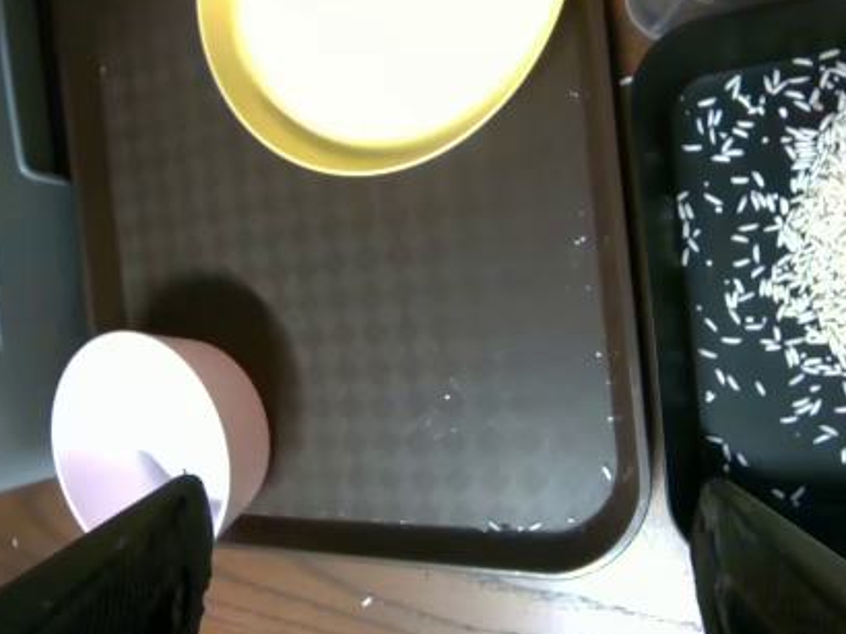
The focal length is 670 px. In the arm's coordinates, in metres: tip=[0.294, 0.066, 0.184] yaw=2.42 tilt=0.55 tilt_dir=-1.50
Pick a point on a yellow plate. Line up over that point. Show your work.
Yellow plate: pixel (378, 21)
Where the gripper would land: (632, 357)
Gap right in the image ≈ -0.115 m
Gap up in the image ≈ 0.145 m
Image right, in the arm's axes = (cos(yaw), sin(yaw)) = (cos(2.42), sin(2.42)) = (-0.751, 0.661)
Image up, in the arm's axes = (-sin(yaw), cos(yaw)) = (-0.661, -0.751)
Move = gap right * image right + gap up * image up = -0.115 * (-0.751, 0.661) + 0.145 * (-0.661, -0.751) = (-0.009, -0.185) m
Target = tip + move = (0.294, 0.066) + (-0.009, -0.185) = (0.285, -0.119) m
Distance to move = sqrt((-0.009)^2 + (-0.185)^2) = 0.185 m
Lined up before moving (within 0.02 m)? 0.185 >= 0.02, so no
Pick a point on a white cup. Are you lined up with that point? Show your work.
White cup: pixel (157, 416)
Where the gripper would land: (632, 357)
Gap right in the image ≈ -0.253 m
Gap up in the image ≈ -0.050 m
Image right, in the arm's axes = (cos(yaw), sin(yaw)) = (cos(2.42), sin(2.42)) = (-0.751, 0.661)
Image up, in the arm's axes = (-sin(yaw), cos(yaw)) = (-0.661, -0.751)
Move = gap right * image right + gap up * image up = -0.253 * (-0.751, 0.661) + (-0.050) * (-0.661, -0.751) = (0.223, -0.130) m
Target = tip + move = (0.294, 0.066) + (0.223, -0.130) = (0.517, -0.064) m
Distance to move = sqrt(0.223^2 + (-0.130)^2) = 0.258 m
Lined up (within 0.02 m)? 0.258 >= 0.02, so no
